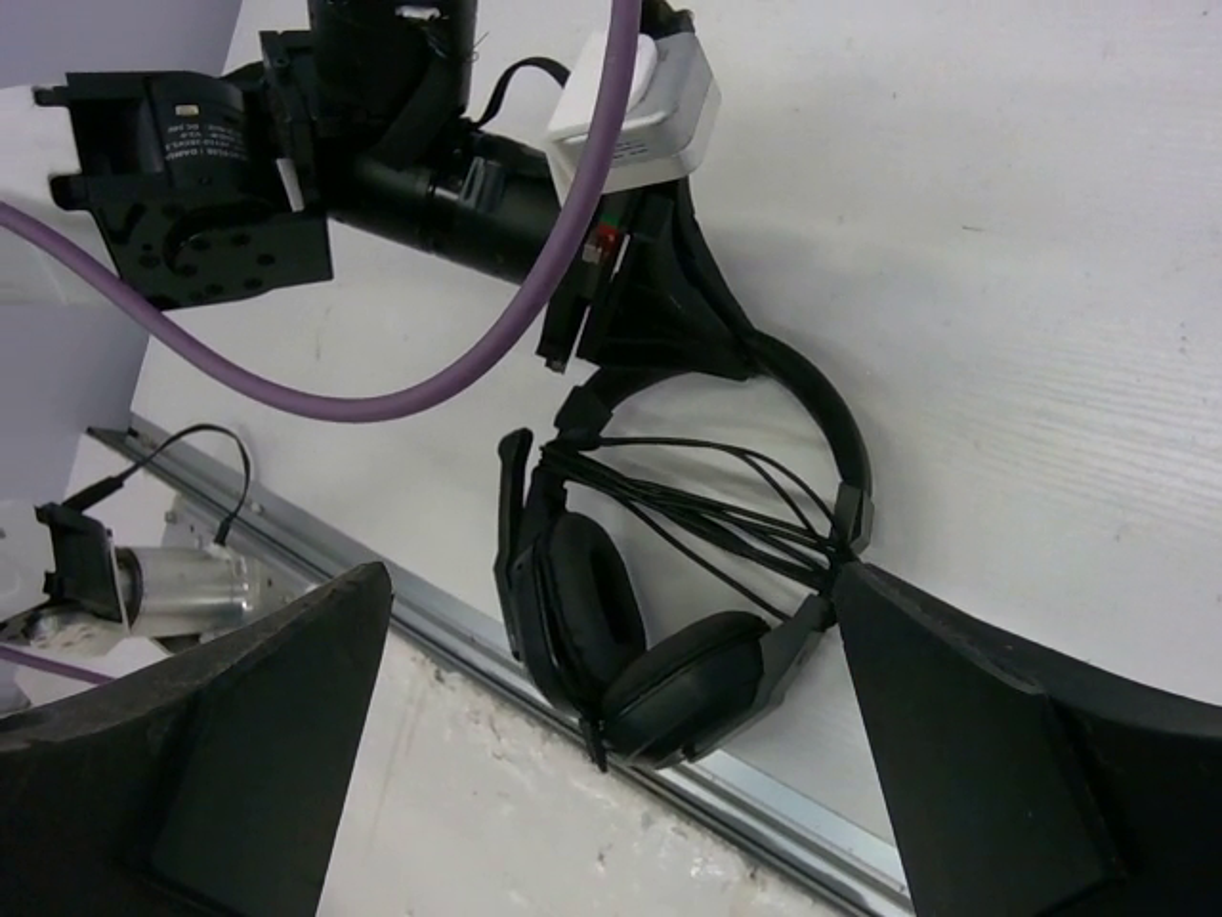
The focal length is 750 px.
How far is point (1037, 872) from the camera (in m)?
0.080
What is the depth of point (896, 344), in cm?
35.0
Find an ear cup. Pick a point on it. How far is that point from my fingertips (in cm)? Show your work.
Where the fingertips would meet: pixel (610, 582), depth ≈ 14.9 cm
Ear cup: pixel (600, 625), depth ≈ 33.9 cm
Ahead = object depth - fingertip depth = 33.9 - 14.9 = 19.0 cm
Right of the fingertips ≈ -0.7 cm
Down from the fingertips ≈ 5.0 cm
Total distance = √(ahead² + right² + down²) = √(19.0² + (-0.7)² + 5.0²) = 19.7 cm
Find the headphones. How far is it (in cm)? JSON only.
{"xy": [659, 705], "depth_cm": 30.9}
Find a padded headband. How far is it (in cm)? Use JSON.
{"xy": [592, 402], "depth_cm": 38.4}
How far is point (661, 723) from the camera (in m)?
0.308
